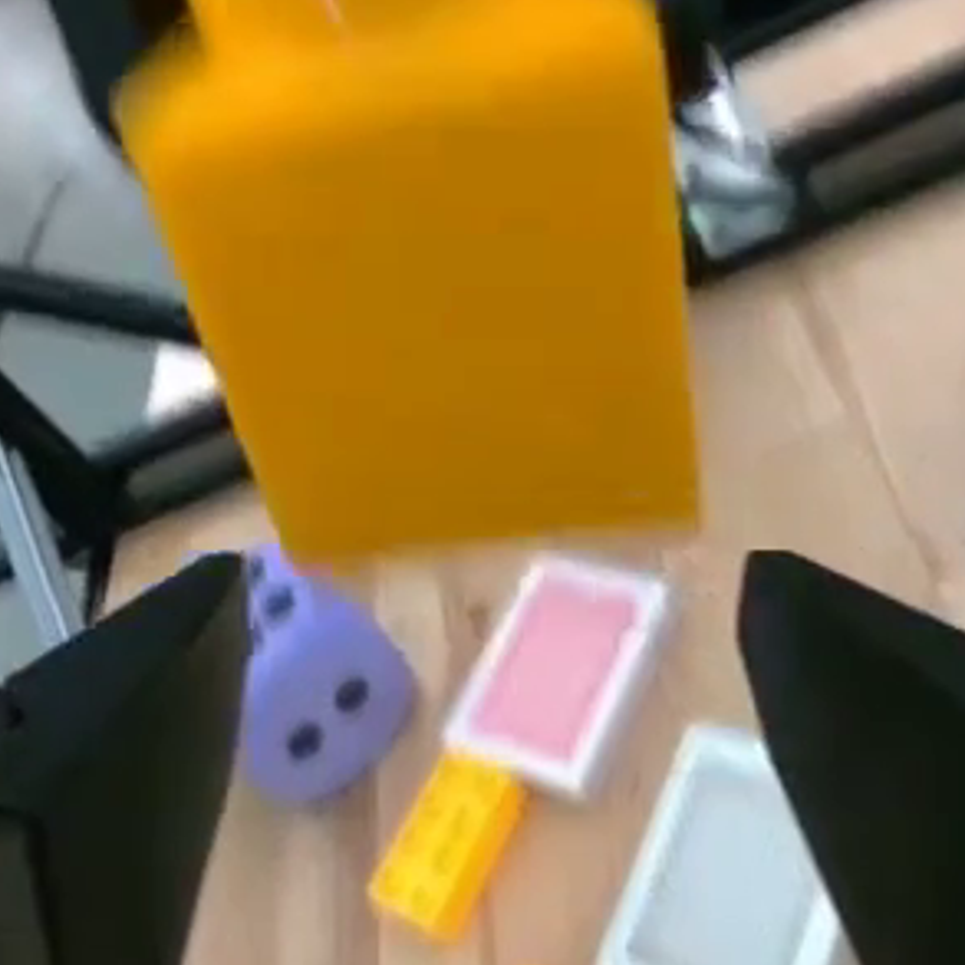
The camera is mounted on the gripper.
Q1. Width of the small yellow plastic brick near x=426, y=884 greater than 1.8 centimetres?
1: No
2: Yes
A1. 2

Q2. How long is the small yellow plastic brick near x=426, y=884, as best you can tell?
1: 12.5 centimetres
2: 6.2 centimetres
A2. 2

